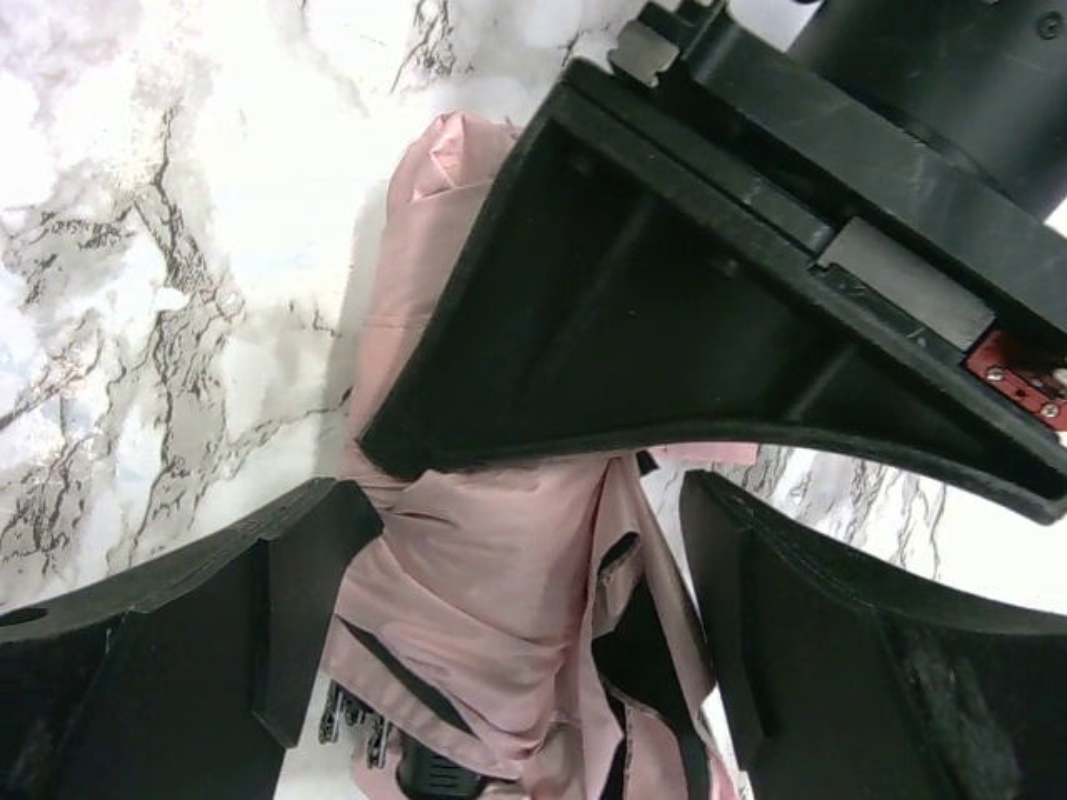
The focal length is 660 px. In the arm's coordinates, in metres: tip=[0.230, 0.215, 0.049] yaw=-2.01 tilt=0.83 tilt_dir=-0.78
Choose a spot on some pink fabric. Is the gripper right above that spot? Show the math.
Pink fabric: at (479, 587)
Spot straight below the gripper: (511, 490)
Error right in the picture ≈ -0.010 m
Error up in the picture ≈ -0.019 m
Picture right, in the arm's axes = (cos(yaw), sin(yaw)) = (cos(-2.01), sin(-2.01)) = (-0.425, -0.905)
Picture up, in the arm's axes = (-sin(yaw), cos(yaw)) = (0.905, -0.425)
Move = error right × picture right + error up × picture up = -0.010 × (-0.425, -0.905) + (-0.019) × (0.905, -0.425) = (-0.013, 0.017) m
Goal = tip + move = (0.230, 0.215) + (-0.013, 0.017) = (0.217, 0.232) m
Distance to move = √((-0.013)² + 0.017²) = 0.021 m
Lined up (within 0.02 m)? 0.021 ≥ 0.02, so no
